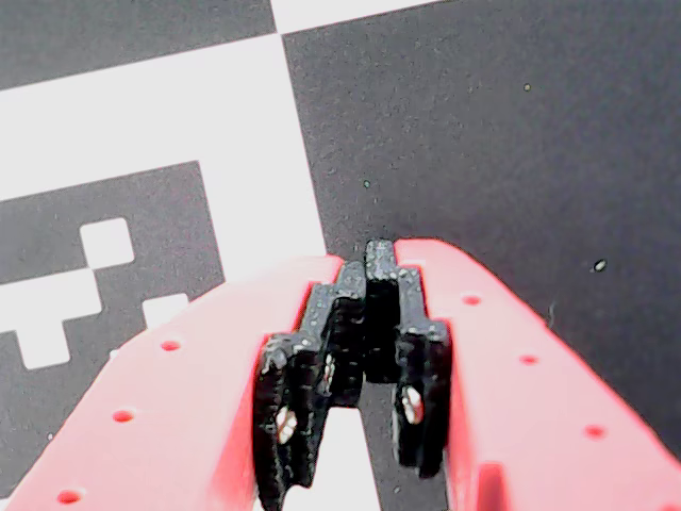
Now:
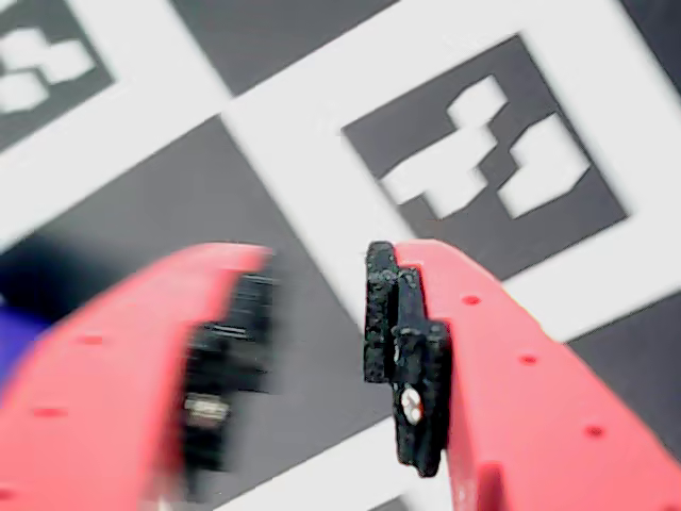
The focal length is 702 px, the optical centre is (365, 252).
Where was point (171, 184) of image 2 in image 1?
out of view
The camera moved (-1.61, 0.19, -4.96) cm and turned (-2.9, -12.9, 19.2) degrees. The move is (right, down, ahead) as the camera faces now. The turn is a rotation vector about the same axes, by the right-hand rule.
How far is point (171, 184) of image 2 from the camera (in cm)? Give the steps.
In image 1: out of view, so can't triangulate
Depth by eye: about 21.9 cm
